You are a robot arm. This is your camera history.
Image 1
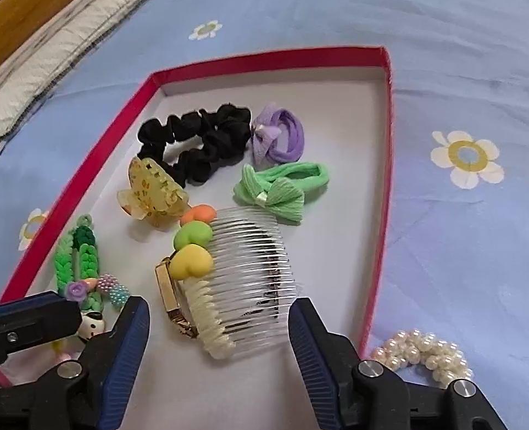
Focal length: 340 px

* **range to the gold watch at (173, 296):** 0.142 m
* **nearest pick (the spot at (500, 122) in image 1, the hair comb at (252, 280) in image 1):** The hair comb at (252, 280) in image 1
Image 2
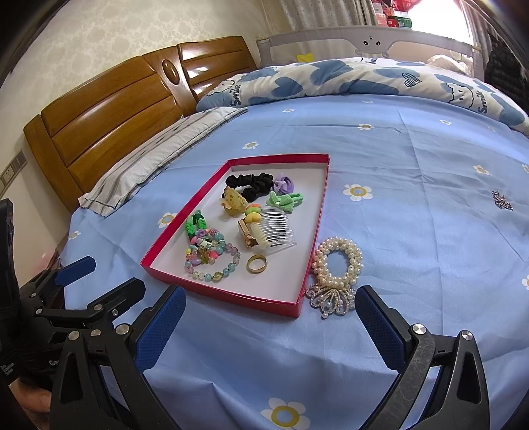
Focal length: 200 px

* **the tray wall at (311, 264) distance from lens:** 0.196 m
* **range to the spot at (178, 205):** 0.371 m
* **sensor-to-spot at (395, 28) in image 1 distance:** 0.261 m
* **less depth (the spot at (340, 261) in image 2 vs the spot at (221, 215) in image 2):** The spot at (340, 261) in image 2
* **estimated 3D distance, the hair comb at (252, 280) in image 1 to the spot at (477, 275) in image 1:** 0.106 m
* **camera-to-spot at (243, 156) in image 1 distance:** 0.218 m
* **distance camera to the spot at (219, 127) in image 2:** 0.750 m
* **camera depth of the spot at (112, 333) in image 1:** 0.087 m
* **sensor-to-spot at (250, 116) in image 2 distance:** 0.746 m
